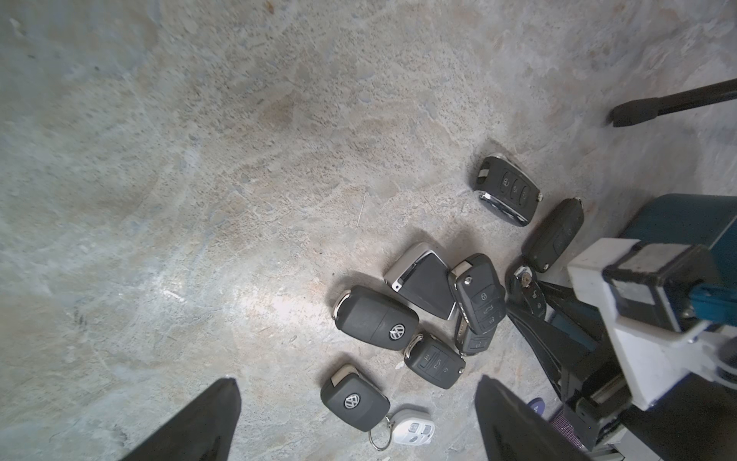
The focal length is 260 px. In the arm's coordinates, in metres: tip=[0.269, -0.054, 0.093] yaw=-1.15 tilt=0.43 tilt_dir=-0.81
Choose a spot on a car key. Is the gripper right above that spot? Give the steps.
Car key: at (369, 315)
Where the gripper would land: (308, 284)
Offset right in the image ≈ 0.037 m
Offset up in the image ≈ -0.022 m
Image right, in the arm's axes = (cos(yaw), sin(yaw)) = (cos(-1.15), sin(-1.15)) = (0.408, -0.913)
Image up, in the arm's axes = (-sin(yaw), cos(yaw)) = (0.913, 0.408)
Move = offset right × image right + offset up × image up = 0.037 × (0.408, -0.913) + (-0.022) × (0.913, 0.408) = (-0.005, -0.043) m
Goal = tip + move = (0.269, -0.054) + (-0.005, -0.043) = (0.264, -0.097) m
Distance to move = √((-0.005)² + (-0.043)²) = 0.043 m
Lined up (within 0.02 m)? 0.043 ≥ 0.02, so no
